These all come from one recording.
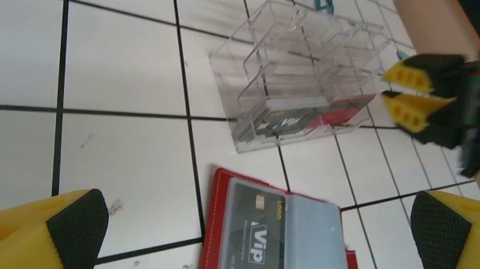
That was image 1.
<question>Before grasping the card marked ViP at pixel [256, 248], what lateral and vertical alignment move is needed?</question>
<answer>Left 0.000 m, down 0.153 m</answer>
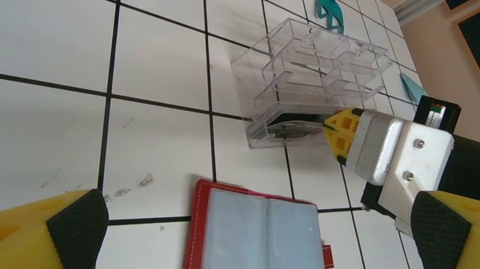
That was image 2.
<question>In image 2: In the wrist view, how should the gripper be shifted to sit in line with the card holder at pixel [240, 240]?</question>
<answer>Left 0.014 m, down 0.166 m</answer>
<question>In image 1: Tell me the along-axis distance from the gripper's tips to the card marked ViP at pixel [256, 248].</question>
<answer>0.101 m</answer>
